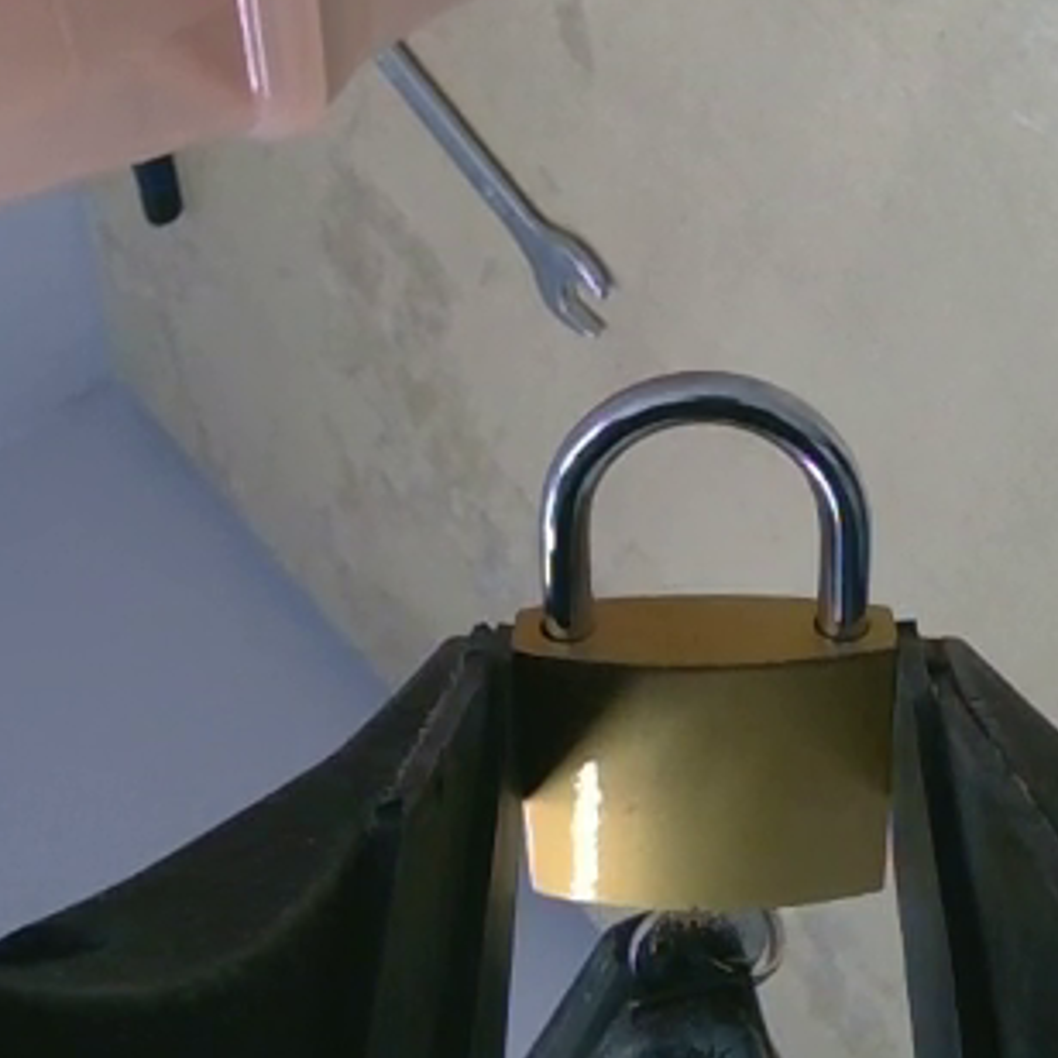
(1) For reaching the brass padlock, does the silver shackle go up or down in the picture?
Solution: down
(2) Is the brass padlock narrow enough to fit in the gripper, which opens to 7.9 centimeters? True or false?
Solution: true
